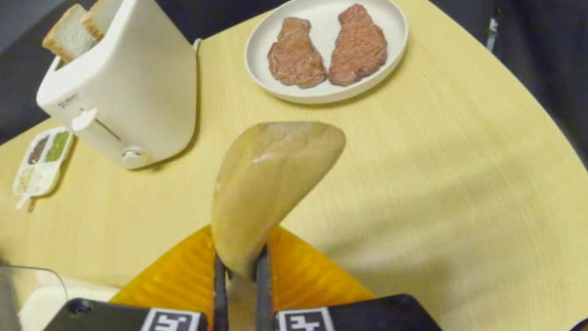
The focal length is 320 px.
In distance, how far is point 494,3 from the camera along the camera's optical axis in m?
0.67

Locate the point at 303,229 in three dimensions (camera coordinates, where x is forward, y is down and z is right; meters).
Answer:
(0.273, 0.064, 0.010)

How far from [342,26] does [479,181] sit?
26.5 centimetres

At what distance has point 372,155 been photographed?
0.946 feet

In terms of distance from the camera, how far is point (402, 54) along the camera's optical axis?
0.30 metres

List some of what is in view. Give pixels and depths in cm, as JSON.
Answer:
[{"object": "white plate", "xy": [391, 56], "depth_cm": 32.0}, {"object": "wooden table", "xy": [467, 183], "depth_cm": 24.2}, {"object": "divided condiment dish", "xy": [45, 158], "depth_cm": 44.9}, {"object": "white toaster", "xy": [127, 80], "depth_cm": 26.8}, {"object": "wooden spoon", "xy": [274, 174], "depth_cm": 8.8}]

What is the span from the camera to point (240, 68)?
41.3 centimetres

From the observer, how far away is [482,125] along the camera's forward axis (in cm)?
25.8

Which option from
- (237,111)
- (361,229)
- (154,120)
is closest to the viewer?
(361,229)

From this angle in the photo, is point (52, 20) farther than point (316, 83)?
Yes

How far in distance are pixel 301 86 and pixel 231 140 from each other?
4.15 inches

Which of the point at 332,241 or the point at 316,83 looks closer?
the point at 332,241

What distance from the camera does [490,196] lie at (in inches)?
8.98

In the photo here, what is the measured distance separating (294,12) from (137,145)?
30.6 cm

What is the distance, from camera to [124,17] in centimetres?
27.8

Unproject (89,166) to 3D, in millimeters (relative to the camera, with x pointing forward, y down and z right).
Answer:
(417, 16, -312)

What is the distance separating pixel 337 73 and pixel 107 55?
241 millimetres

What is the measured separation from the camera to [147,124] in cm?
31.0
